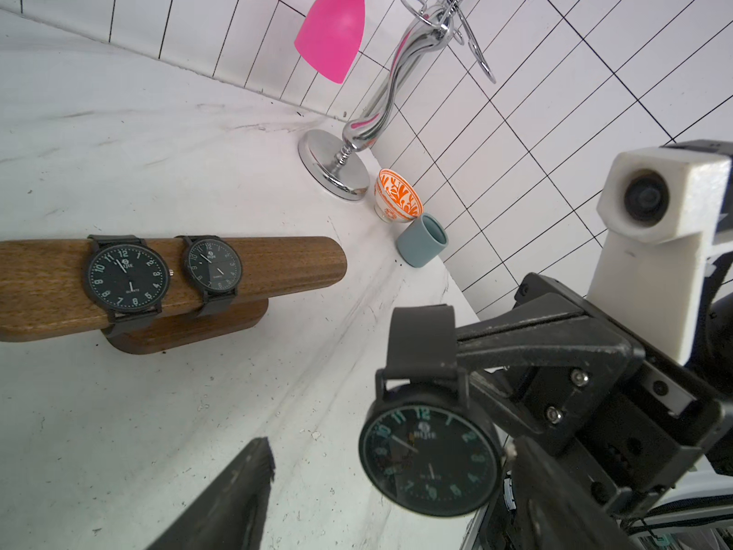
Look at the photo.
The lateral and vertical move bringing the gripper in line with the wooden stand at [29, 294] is 179 mm to the left and 10 mm up.
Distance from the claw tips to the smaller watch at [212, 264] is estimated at 189 mm.
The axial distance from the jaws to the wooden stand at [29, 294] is 72 mm.
